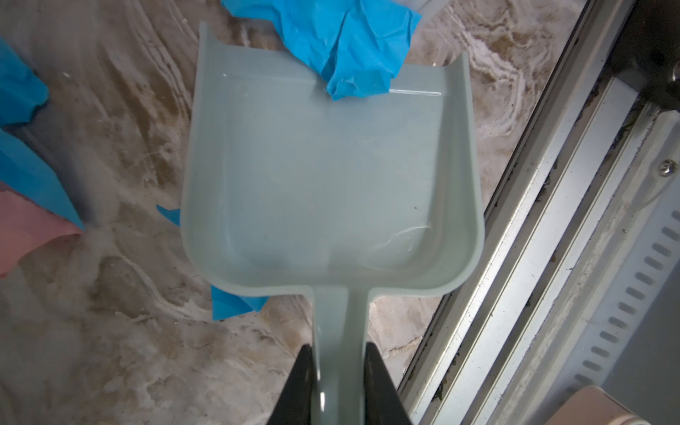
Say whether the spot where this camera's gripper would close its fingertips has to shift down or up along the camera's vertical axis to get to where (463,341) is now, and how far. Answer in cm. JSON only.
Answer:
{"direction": "down", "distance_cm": 2.4}

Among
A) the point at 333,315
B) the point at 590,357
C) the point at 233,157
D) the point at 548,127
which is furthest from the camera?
the point at 590,357

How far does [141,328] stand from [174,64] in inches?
5.38

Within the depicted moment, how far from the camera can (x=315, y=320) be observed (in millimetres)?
87

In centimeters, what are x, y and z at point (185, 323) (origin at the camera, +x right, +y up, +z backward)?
(-8.9, -5.5, -14.1)

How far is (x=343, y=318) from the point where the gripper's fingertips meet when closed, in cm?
2.0

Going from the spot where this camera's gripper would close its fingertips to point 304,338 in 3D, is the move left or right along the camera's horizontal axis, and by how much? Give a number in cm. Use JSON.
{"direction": "left", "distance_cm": 1.9}

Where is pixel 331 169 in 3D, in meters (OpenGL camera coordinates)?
(-0.002, 0.025, -0.119)

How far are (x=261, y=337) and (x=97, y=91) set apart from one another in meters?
0.149

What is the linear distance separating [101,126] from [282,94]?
9.3 cm

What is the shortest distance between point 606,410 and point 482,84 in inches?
8.16

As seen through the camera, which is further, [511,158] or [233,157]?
[511,158]

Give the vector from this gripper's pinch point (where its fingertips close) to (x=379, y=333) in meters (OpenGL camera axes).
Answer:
(0.029, -0.015, -0.060)

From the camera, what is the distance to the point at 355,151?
4.75 inches

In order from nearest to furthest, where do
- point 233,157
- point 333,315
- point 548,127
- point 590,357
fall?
1. point 333,315
2. point 233,157
3. point 548,127
4. point 590,357

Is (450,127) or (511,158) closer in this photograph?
(450,127)

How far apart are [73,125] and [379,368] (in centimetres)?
17.7

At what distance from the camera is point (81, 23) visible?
0.113 metres

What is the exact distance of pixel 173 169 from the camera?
127 mm

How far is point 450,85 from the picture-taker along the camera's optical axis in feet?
0.418

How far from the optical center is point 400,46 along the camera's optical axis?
0.361 feet

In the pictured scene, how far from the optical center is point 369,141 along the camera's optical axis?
0.399 feet

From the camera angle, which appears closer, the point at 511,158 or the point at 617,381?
the point at 511,158

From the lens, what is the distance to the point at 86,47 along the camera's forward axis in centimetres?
11.5

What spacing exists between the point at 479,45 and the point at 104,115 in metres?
0.200

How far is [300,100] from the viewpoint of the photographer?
0.118m

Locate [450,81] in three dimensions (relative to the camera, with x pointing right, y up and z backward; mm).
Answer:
(61, 71, -128)
